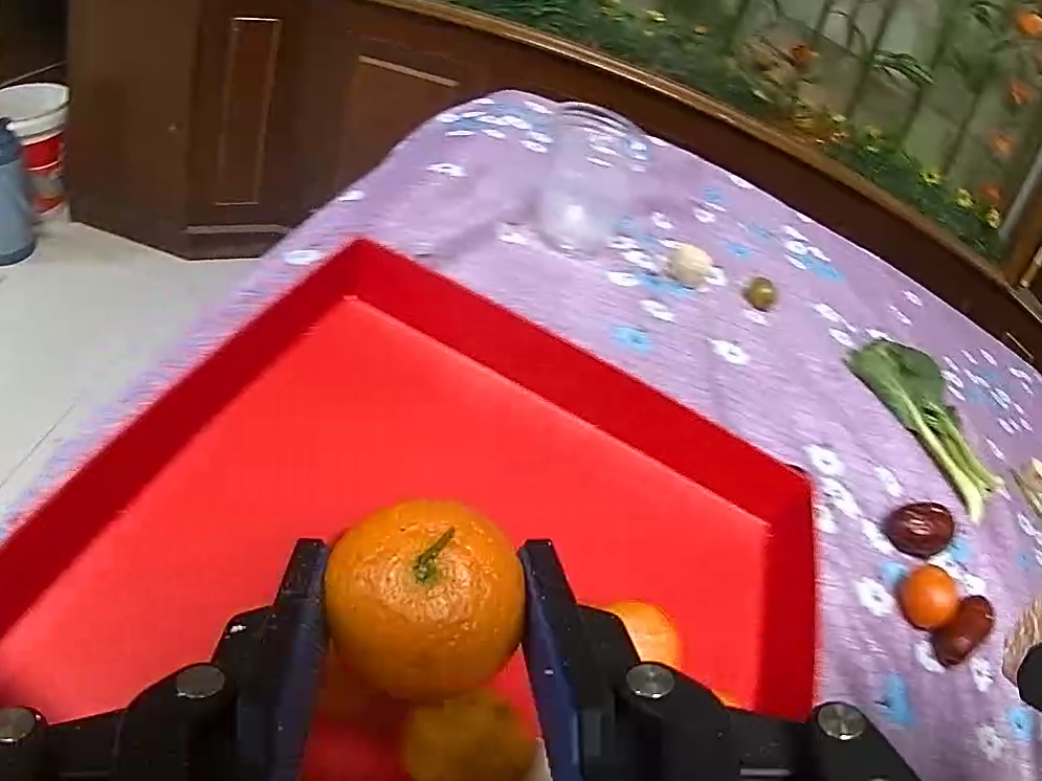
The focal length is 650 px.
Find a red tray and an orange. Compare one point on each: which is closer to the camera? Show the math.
Red tray: pixel (377, 385), depth: about 25.9 cm
Orange: pixel (424, 593), depth: about 9.6 cm
Compare the depths: 9.6 < 25.9
Answer: orange
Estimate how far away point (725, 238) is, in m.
0.51
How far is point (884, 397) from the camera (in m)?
0.38
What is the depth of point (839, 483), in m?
0.31
